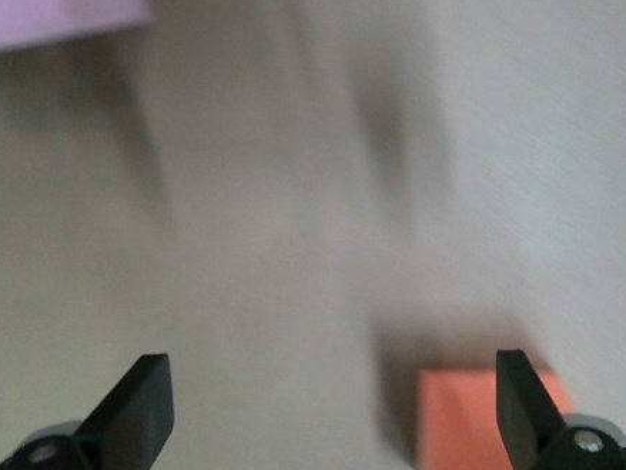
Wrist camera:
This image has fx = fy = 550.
Input: Horizontal and vertical move so the jaws point at the orange block at pixel (x=467, y=433)?
(a) right 4.7 cm; down 4.9 cm
(b) right 4.7 cm; up 4.9 cm
(c) left 4.7 cm; up 4.9 cm
(d) left 4.7 cm; down 4.9 cm
Output: (a) right 4.7 cm; down 4.9 cm
